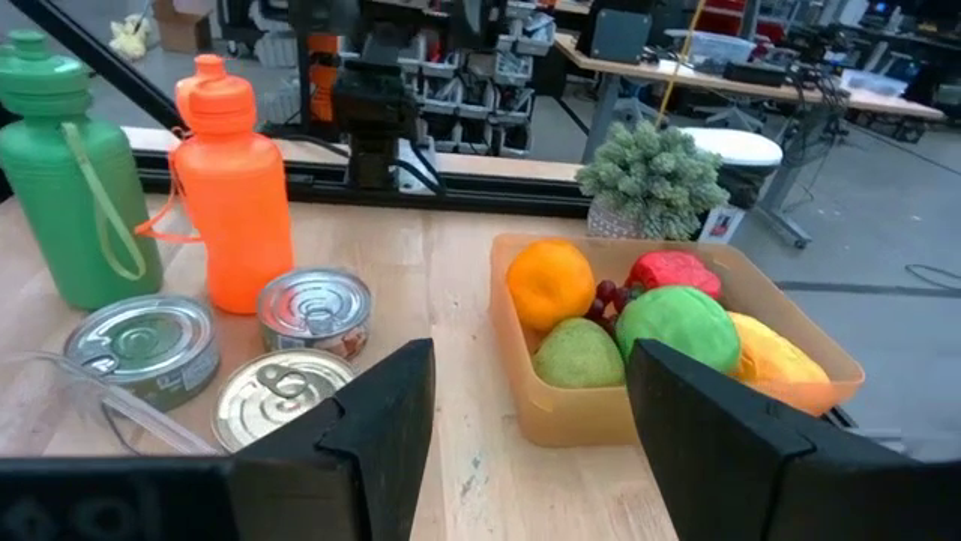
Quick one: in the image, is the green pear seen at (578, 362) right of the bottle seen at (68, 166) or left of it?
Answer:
Right.
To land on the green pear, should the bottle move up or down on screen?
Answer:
Down.
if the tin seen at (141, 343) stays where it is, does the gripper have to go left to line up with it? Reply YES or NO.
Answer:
YES.
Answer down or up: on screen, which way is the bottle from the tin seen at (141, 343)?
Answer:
Up.
